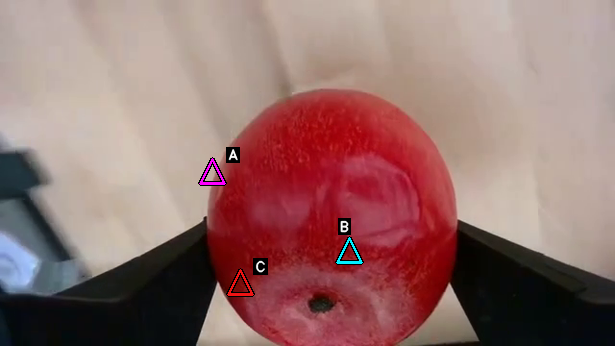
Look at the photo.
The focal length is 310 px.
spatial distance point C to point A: 9.8 centimeters
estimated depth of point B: 7.3 centimeters
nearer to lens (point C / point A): point C
